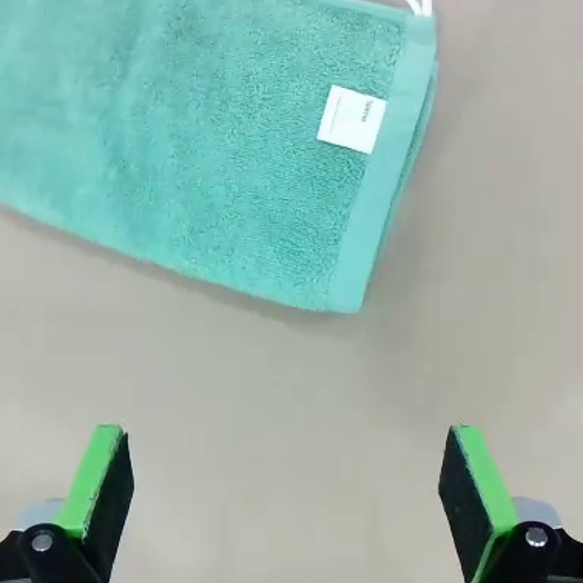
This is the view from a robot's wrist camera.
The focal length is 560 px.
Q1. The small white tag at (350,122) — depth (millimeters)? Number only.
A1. 297

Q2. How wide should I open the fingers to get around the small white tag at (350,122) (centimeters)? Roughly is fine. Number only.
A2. 3

